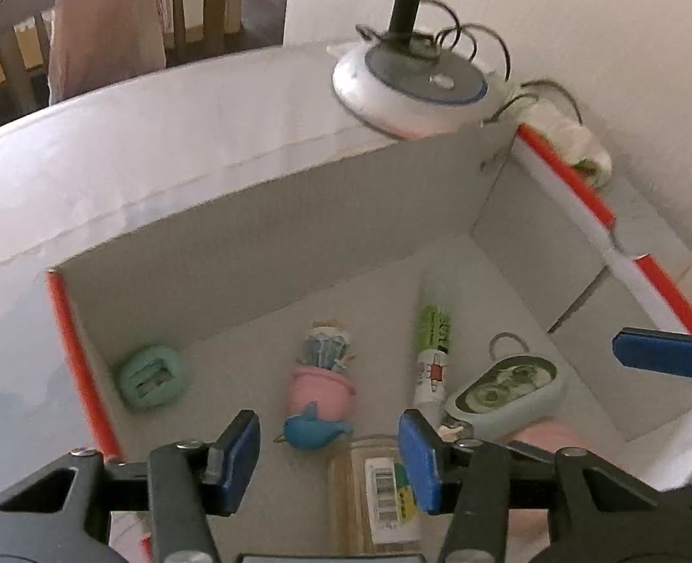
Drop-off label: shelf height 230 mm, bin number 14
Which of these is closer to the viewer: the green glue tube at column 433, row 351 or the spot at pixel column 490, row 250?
green glue tube at column 433, row 351

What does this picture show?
An open box with a pale interior and red edges sits on a table with several small items inside, seen from behind dark gripper fingers.

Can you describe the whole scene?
A shallow open box holding a handful of small objects, including a pink and blue figure and a clear container with a barcode label, rests on a white-covered table. Behind it are a round white base with a dark pole and some black cables next to a pale wall. Black and blue gripper parts reach into the view from the bottom and the right.

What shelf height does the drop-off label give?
The label gives a shelf height of 230 mm.

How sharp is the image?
It is rather soft and slightly grainy, without crisp fine detail.

